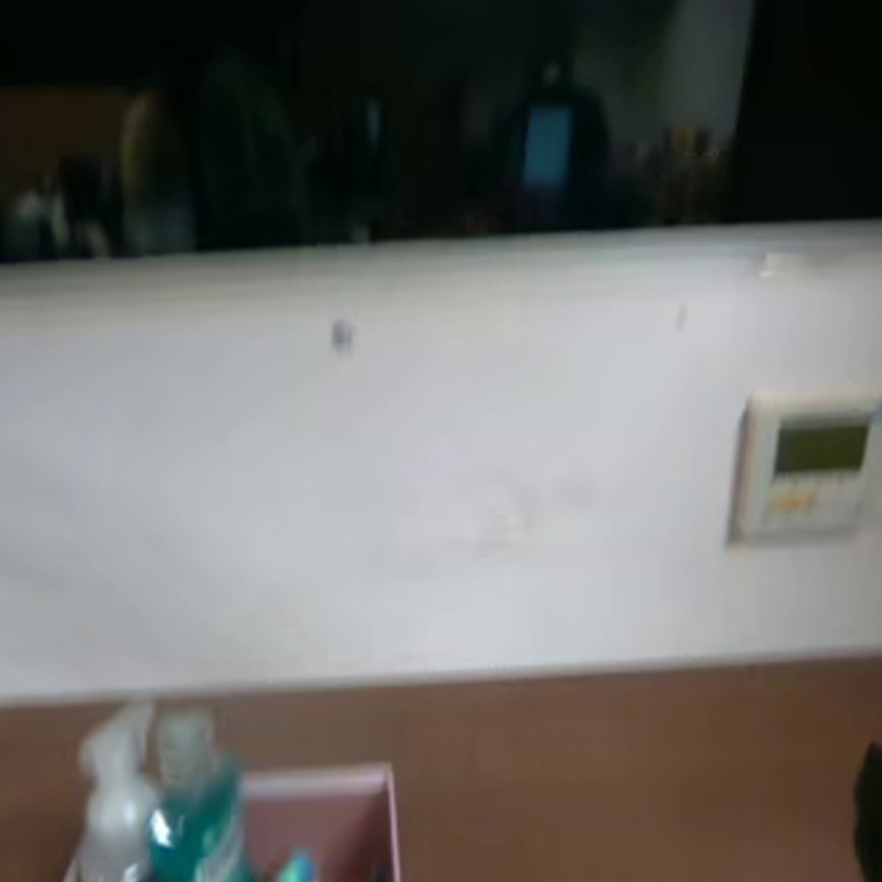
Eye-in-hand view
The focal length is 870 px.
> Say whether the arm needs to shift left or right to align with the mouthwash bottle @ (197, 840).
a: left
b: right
a
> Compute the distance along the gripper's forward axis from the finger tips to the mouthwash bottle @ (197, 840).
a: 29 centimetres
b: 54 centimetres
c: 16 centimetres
a
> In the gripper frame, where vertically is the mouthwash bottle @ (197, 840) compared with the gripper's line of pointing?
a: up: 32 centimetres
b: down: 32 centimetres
b
